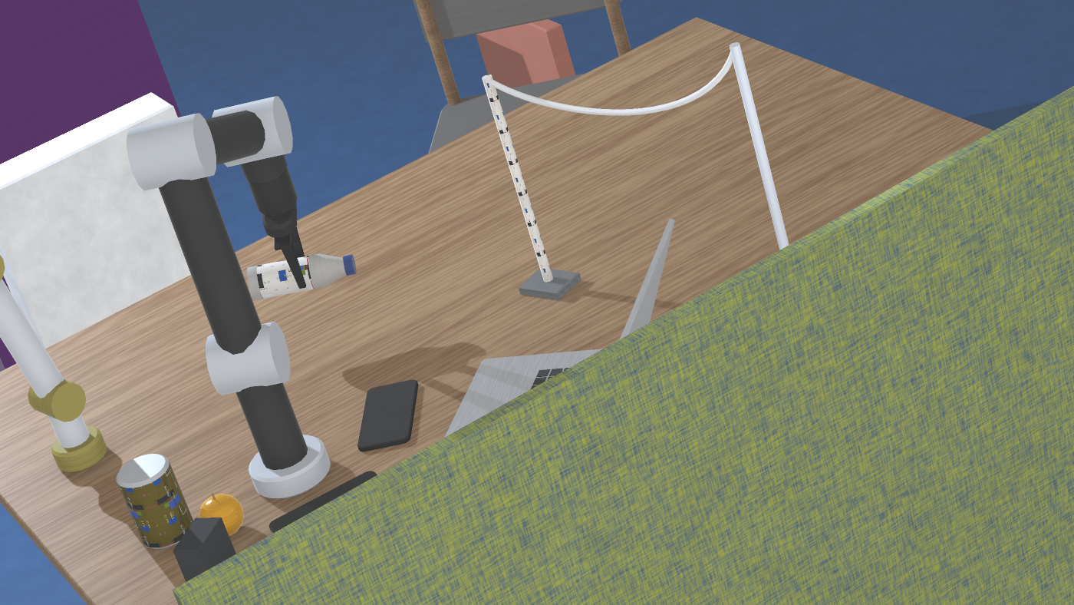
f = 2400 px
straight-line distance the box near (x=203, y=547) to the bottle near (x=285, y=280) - 1.9 feet
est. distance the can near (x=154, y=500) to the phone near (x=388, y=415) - 1.2 feet
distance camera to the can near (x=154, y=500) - 10.4 feet
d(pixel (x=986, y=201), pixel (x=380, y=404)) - 3.1 feet
